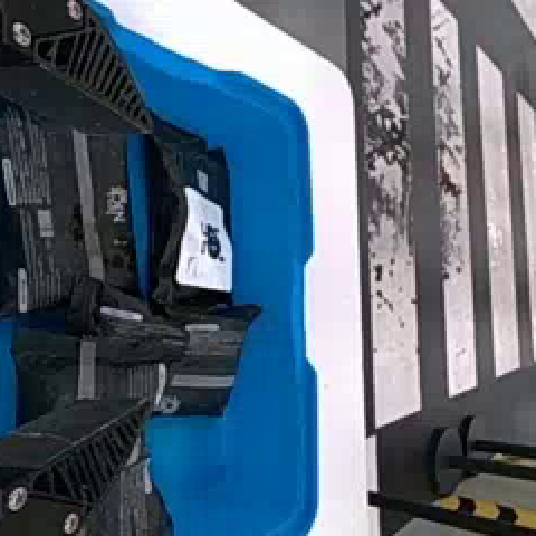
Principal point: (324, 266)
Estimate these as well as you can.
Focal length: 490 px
> pos of the black packet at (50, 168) relative to cam, x right, y down, z forward, in cm
-14.9, -5.3, 26.2
> Roughly where is the smooth white label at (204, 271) relative to the camera, in cm? Use x right, y down, z forward for the axes and give x, y, z.
-8.0, 0.3, 32.4
